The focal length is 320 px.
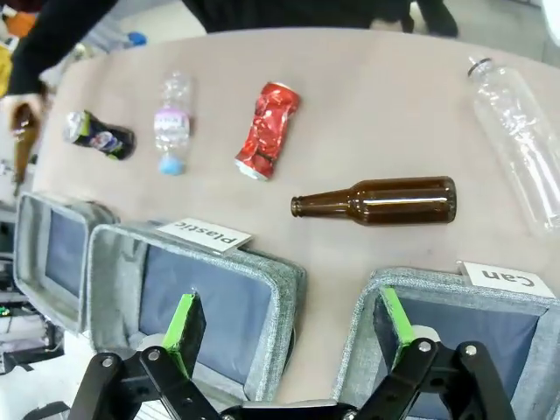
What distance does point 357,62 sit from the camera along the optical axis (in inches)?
16.08

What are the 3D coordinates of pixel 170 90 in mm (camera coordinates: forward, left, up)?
(506, 195, 221)

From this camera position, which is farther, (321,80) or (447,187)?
(321,80)

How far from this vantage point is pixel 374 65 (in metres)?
0.399

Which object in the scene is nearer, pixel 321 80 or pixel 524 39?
pixel 321 80

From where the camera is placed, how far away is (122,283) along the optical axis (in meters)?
0.470

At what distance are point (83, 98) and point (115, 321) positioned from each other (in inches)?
20.54

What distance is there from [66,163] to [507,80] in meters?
0.864

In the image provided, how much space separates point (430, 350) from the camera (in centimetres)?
9.3

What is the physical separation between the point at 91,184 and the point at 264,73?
1.346 feet

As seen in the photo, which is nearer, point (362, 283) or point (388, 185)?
point (388, 185)

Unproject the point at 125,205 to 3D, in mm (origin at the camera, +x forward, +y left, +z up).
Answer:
(526, 280, 19)

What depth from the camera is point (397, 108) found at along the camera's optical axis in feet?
1.261

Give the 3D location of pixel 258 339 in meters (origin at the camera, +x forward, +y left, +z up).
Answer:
(0.408, 0.030, -0.169)

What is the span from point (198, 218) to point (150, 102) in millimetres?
251

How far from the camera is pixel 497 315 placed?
309mm

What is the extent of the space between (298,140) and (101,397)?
397 millimetres

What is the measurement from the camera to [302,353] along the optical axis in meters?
0.394

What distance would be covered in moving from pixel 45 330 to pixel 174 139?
7.608 feet

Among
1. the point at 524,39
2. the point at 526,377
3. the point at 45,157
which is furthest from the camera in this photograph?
the point at 524,39

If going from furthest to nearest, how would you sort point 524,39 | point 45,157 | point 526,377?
1. point 524,39
2. point 45,157
3. point 526,377

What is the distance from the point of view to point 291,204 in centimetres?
38.1

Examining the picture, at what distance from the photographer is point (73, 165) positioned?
1.958 feet
